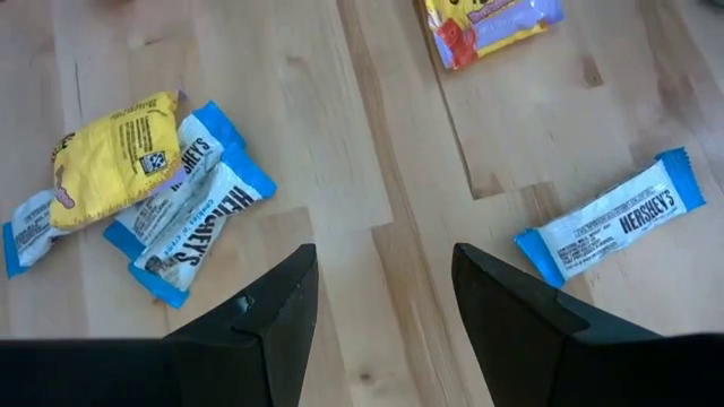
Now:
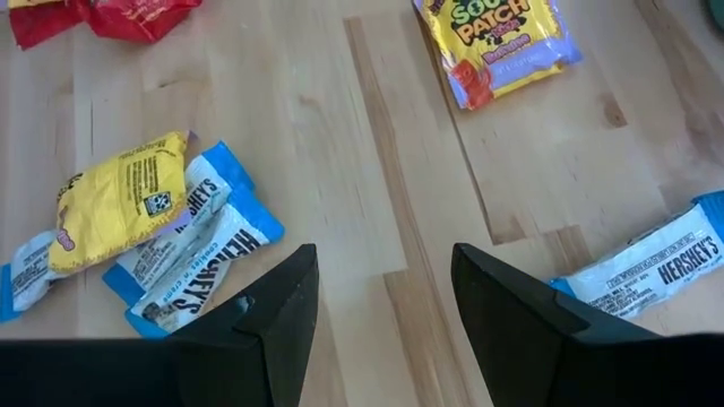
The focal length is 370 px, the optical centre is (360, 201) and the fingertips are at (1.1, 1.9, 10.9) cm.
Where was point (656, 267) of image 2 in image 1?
[618, 217]
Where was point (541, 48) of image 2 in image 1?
[525, 7]
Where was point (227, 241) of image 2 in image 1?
[222, 198]
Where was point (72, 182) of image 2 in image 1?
[66, 142]
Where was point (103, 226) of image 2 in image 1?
[101, 185]
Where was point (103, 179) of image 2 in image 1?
[96, 139]
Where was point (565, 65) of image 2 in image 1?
[547, 24]
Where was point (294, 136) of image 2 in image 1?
[283, 95]
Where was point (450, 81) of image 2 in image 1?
[436, 41]
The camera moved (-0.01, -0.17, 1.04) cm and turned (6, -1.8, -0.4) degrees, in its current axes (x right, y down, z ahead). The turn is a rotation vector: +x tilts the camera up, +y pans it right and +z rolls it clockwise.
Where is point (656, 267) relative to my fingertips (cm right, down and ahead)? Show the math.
Same point in image 1: (618, 217)
Lens distortion: small
Corrected for the turn = (618, 217) rotated by (-6, 1.8, 0.4) degrees = (638, 259)
Shift in x = 638 - 656 = -18 px
Pixels from centre = 638 - 360 = 278 px
Depth = (focal length * move right - pixels from centre * move ahead) / shift = (370 * (-0.01) - 278 * 1.04) / (-18) = (-3.7 - 289.12) / (-18) = -292.82 / (-18) = 16.3 cm
Right of the camera: about 13.3 cm
Down from the camera: about 2.9 cm
Offset = (right, down, depth) - fingertips = (13.3, 2.9, 16.3) - (1.1, 1.9, 10.9) = (12.2, 1.0, 5.4) cm
Is that point where the fingertips would close? no
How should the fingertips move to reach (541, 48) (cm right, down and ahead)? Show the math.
Same point in image 1: (525, 7)
Lens distortion: small
Corrected for the turn = (525, 7) rotated by (-6, 1.8, 0.4) degrees = (532, 53)
Shift in x = 532 - 541 = -9 px, too small to triangulate
Estimated depth: about 18.9 cm
Right of the camera: about 9.4 cm
Down from the camera: about -7.9 cm
Offset = (right, down, depth) - fingertips = (9.4, -7.9, 18.9) - (1.1, 1.9, 10.9) = (8.3, -9.8, 8.0) cm
Is that point where the fingertips would close? no
